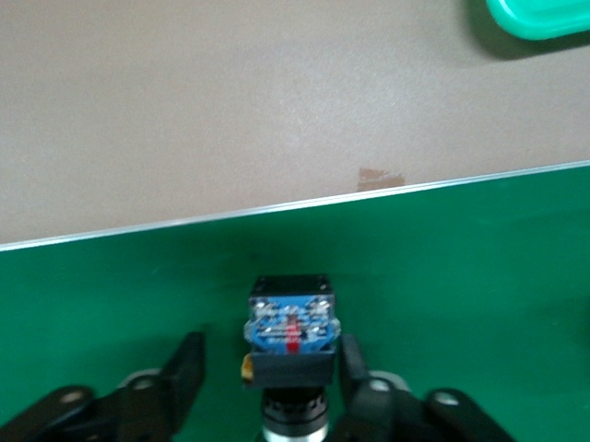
Farther one, pixel (456, 201) or pixel (524, 48)?
A: pixel (524, 48)
B: pixel (456, 201)
=> A
Pixel (509, 39) or pixel (500, 338): which one is nearer the camera?
A: pixel (500, 338)
B: pixel (509, 39)
=> A
Estimate how far from the lens pixel (231, 425) is.
A: 13.2in
B: 6.7in
=> B
What distance is pixel (145, 67) from the camera at?
A: 8.7in
B: 2.7in
C: 1.5in
D: 4.8in
=> A
